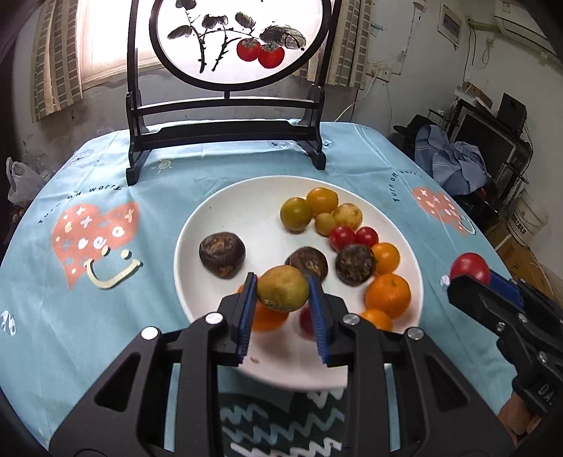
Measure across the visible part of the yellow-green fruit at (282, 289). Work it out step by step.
True span ≈ 2.6 cm
Edge pixels: (275, 266), (290, 312)
Apparent span = √((290 - 275)² + (312 - 266)²) = 48 px
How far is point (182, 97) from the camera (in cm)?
77.0
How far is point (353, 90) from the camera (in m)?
0.920
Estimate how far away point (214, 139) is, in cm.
36.6
